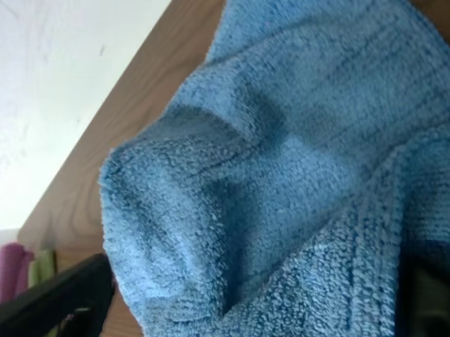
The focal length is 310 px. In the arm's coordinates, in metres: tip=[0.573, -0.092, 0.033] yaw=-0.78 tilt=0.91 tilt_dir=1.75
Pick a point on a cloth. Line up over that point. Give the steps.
Cloth: pixel (328, 160)
Going straight down, the gripper lands at: (281, 270)
Gap right in the picture ~ 0.002 m
Gap up in the picture ~ 0.039 m
Picture right, in the arm's axes = (cos(yaw), sin(yaw)) = (cos(-0.78), sin(-0.78)) = (0.711, -0.703)
Picture up, in the arm's axes = (-sin(yaw), cos(yaw)) = (0.703, 0.711)
Move = gap right * picture right + gap up * picture up = 0.002 * (0.711, -0.703) + 0.039 * (0.703, 0.711) = (0.029, 0.026) m
Target = tip + move = (0.573, -0.092) + (0.029, 0.026) = (0.602, -0.066) m
Length of the move = sqrt(0.029**2 + 0.026**2) = 0.039 m
Lined up to begin with (within 0.02 m)? 0.039 >= 0.02, so no
